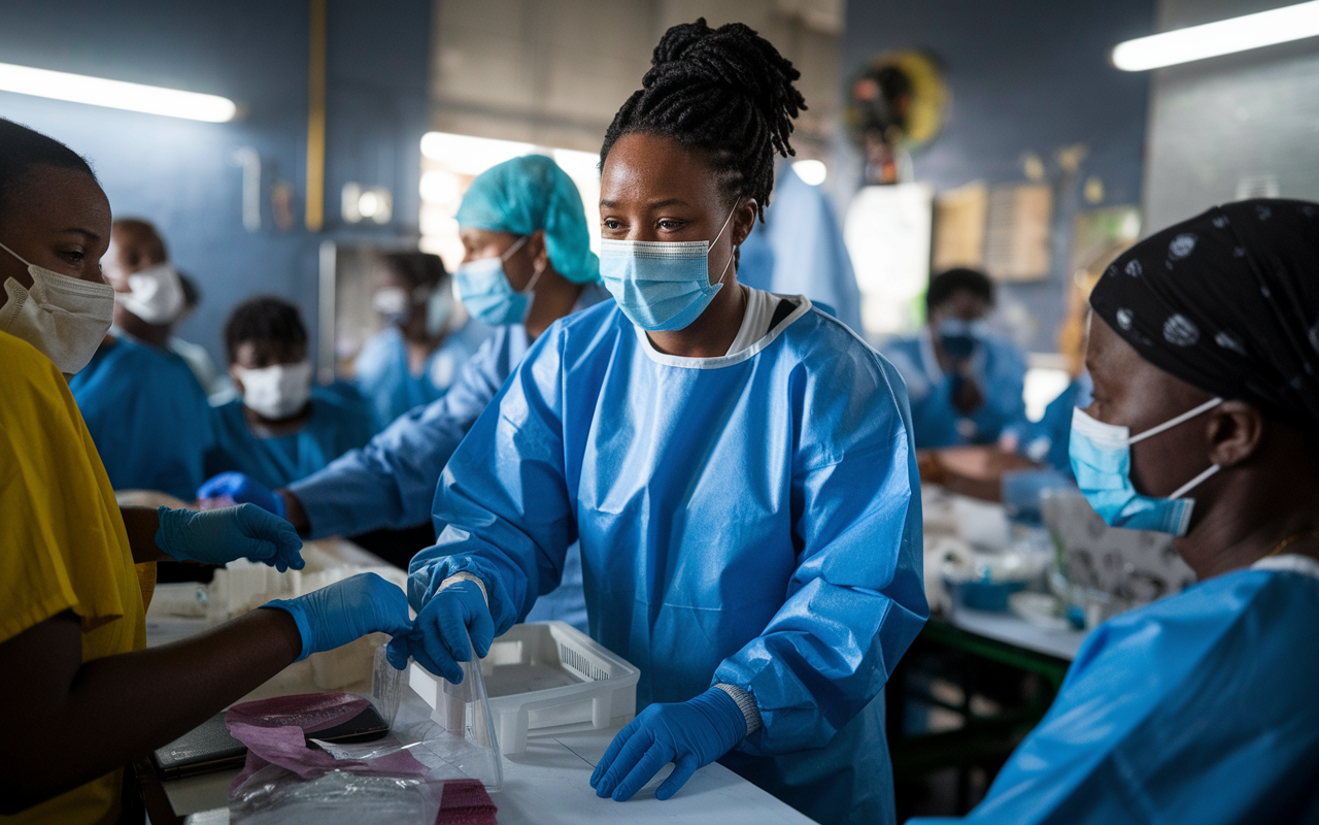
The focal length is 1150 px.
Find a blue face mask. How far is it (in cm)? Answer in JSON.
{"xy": [1116, 475], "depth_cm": 112.6}
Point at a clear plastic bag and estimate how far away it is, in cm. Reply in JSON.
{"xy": [380, 762], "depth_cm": 118.2}
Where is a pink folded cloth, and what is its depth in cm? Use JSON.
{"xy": [293, 729], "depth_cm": 123.6}
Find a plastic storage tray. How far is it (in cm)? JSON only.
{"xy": [546, 683], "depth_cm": 140.9}
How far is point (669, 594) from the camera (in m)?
1.424
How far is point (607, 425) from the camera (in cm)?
148.8
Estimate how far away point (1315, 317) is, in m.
0.972
